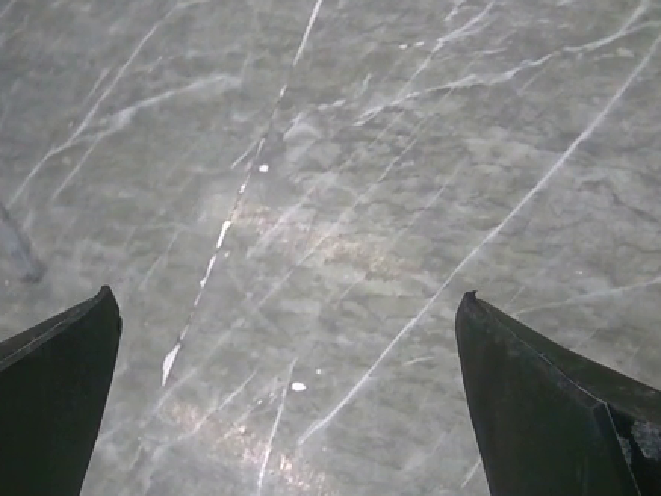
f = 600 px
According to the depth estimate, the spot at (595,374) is 3.8 inches from the camera.
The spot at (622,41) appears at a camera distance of 14.1 inches.
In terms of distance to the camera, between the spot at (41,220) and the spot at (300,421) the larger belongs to the spot at (41,220).
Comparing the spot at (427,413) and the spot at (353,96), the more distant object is the spot at (353,96).
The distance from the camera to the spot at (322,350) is 14.1 inches.
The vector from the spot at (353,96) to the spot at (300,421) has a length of 8.2 inches.
